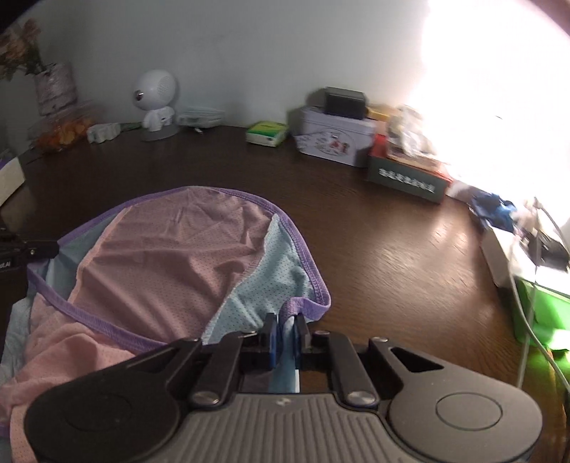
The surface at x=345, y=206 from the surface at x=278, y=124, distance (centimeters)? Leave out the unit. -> 21.8
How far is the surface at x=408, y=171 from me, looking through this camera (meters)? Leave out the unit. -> 0.277
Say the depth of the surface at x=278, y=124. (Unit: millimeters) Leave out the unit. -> 392
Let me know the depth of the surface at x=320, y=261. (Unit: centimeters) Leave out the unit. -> 21.4
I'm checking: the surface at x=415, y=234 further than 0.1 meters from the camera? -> Yes
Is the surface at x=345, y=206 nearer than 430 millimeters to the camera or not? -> Yes
